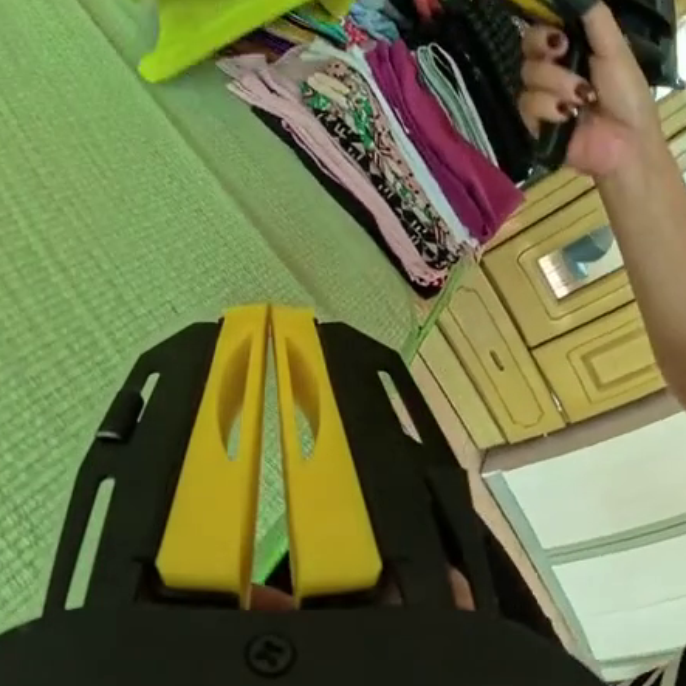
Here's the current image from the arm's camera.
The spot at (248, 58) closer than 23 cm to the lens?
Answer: No.
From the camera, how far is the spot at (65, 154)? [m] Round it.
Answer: About 0.29 m.
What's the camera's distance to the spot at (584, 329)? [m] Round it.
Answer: It's about 1.43 m away.
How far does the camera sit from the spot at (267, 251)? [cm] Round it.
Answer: It's 44 cm away.
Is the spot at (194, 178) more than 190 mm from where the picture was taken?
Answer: Yes.
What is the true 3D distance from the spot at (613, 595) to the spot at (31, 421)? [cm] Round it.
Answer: I get 260 cm.
